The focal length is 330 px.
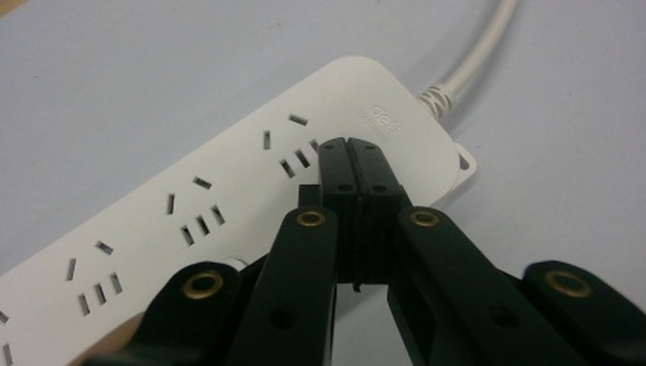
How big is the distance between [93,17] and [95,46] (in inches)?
0.94

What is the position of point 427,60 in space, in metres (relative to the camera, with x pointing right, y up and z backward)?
(0.052, 0.060, -0.160)

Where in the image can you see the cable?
[480, 52]

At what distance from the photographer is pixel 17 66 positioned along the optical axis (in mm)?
200

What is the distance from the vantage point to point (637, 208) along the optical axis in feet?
0.41

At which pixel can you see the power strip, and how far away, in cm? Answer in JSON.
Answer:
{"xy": [189, 206], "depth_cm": 11.8}

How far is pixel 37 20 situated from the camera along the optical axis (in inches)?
8.30

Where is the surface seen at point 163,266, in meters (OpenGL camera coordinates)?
(-0.054, -0.029, -0.112)

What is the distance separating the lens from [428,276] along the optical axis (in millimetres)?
60

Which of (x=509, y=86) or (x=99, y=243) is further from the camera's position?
(x=509, y=86)

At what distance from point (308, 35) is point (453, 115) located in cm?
8.6

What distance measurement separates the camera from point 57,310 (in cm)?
11.2

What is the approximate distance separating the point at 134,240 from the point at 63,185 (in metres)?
0.09

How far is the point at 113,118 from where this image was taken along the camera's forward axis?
6.96 inches

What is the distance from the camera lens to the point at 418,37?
16.5 centimetres

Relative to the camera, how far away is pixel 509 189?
0.440ft

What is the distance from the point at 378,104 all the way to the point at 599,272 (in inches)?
4.00

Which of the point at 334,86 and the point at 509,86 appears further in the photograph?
the point at 509,86

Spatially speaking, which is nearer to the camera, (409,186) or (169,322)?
(169,322)
